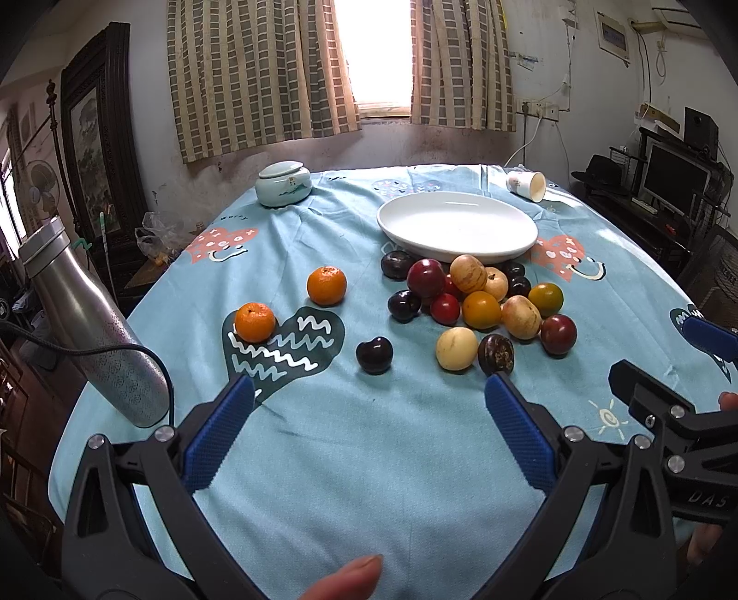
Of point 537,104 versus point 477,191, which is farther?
point 537,104

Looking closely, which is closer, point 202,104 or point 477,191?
point 477,191

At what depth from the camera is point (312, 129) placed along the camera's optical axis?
1.012 metres

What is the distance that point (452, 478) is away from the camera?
161 millimetres

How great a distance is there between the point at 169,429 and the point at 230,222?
1.907 feet

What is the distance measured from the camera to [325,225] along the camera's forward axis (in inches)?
19.40

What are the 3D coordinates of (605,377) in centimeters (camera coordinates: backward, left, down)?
(-20.0, -23.7, 8.6)

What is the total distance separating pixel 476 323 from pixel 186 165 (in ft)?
5.047

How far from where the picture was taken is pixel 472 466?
0.165 meters

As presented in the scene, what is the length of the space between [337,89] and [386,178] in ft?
2.015

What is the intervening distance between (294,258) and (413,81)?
94.6 centimetres

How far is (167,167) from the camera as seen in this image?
113.6cm

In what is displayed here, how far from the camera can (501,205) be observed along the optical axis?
0.467 meters

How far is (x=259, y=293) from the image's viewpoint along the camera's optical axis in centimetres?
34.7

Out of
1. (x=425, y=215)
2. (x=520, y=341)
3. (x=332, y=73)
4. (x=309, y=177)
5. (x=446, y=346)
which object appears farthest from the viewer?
(x=332, y=73)

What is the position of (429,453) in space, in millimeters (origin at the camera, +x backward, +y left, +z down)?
(-179, -44, 117)

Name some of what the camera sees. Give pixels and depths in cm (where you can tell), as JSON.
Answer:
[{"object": "dark plum", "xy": [375, 354], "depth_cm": 23.9}, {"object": "steel bottle", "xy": [88, 342]}, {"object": "lidded ceramic jar", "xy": [282, 184], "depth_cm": 57.9}, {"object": "tipped paper cup", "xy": [527, 185], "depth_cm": 52.7}, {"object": "white oval plate", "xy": [457, 226], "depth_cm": 44.9}]

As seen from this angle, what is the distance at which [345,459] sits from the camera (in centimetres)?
18.1
